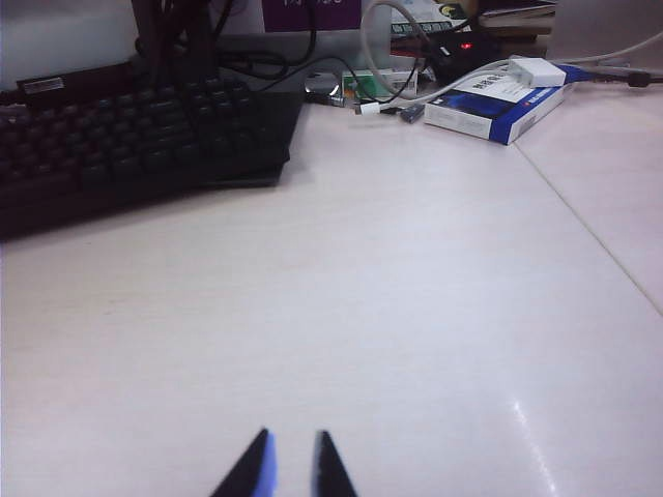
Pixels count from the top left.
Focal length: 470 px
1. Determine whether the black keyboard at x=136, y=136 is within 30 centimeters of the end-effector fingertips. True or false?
false
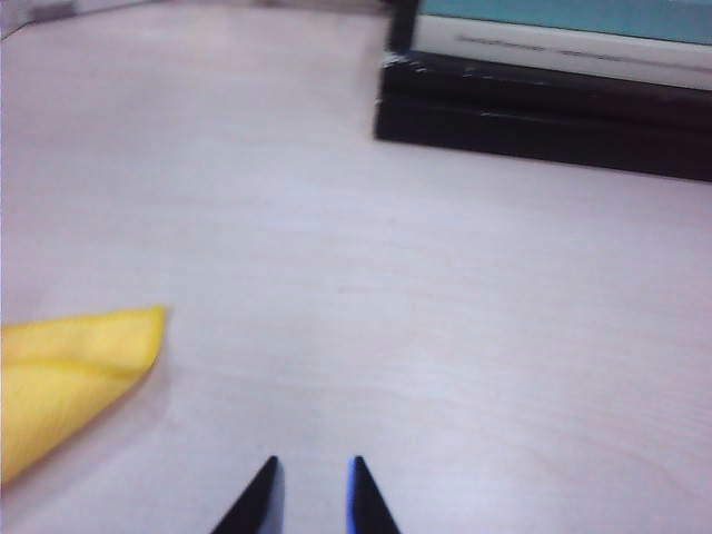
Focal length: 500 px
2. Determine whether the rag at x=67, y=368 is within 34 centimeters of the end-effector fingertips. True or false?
true
